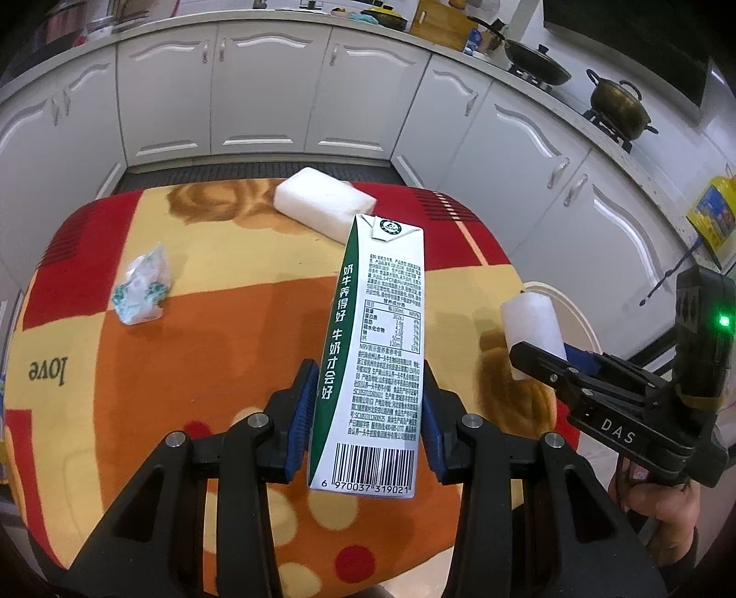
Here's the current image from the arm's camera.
how far apart the crumpled wrapper near (x=142, y=292) and the patterned table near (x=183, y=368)
(in inches)
about 2.6 in
What's the actual width across the milk carton in inches?
about 1.4 in
From where this photo was taken, how far away is the milk carton in inches?
about 3.8 in
